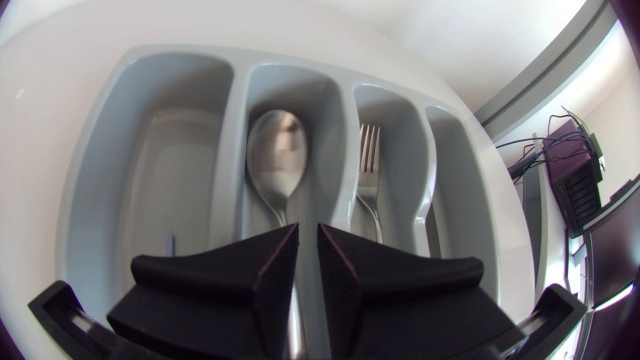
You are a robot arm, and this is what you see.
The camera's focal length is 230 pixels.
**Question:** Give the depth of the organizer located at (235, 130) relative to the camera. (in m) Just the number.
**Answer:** 0.100

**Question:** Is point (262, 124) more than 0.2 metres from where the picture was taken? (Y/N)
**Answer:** N.

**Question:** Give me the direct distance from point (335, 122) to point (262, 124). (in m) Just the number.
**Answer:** 0.046

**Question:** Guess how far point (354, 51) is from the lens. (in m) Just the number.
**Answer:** 0.275

